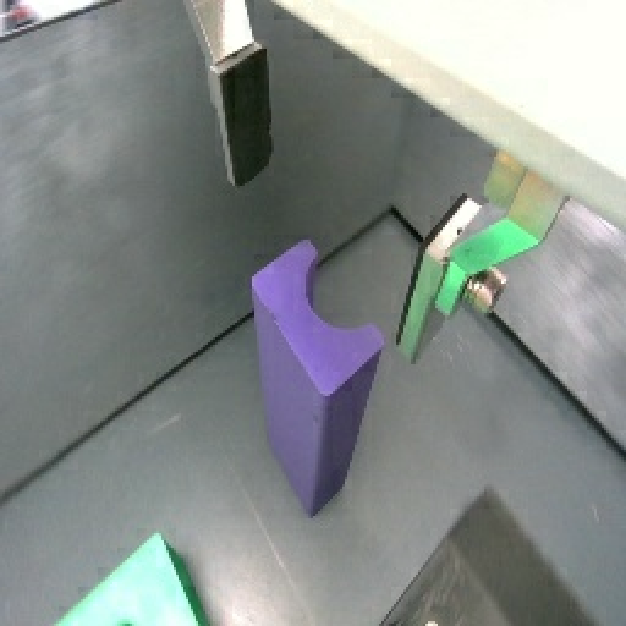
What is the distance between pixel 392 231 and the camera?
406mm

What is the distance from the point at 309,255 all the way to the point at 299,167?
0.18 metres

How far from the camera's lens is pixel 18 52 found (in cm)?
25.4

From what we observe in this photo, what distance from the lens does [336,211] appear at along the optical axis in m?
0.38

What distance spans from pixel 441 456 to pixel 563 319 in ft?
0.46

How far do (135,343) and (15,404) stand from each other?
0.278 feet

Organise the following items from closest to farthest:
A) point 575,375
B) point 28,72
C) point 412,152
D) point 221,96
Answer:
point 221,96, point 28,72, point 575,375, point 412,152

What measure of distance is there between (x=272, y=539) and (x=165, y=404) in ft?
0.39

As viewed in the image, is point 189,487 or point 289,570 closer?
point 289,570

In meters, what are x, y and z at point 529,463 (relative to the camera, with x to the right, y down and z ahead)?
(0.177, 0.089, 0.299)

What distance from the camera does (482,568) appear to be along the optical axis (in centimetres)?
25.4

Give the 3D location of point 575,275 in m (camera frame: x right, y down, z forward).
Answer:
(0.227, -0.024, 0.318)

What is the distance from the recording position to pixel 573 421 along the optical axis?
31.5 centimetres

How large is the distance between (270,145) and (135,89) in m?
0.18

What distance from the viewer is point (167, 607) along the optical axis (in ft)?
0.68

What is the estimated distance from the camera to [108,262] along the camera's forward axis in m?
0.29

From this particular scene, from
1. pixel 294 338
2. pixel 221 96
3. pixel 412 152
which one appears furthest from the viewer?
pixel 412 152

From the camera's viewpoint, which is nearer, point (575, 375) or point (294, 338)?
point (294, 338)

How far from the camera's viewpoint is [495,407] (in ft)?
1.05

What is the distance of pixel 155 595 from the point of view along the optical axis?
0.687 ft

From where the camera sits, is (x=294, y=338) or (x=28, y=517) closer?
(x=294, y=338)

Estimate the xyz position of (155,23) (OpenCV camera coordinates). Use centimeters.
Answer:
(-11.5, -16.6, 28.8)

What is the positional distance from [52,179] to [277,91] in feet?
0.61
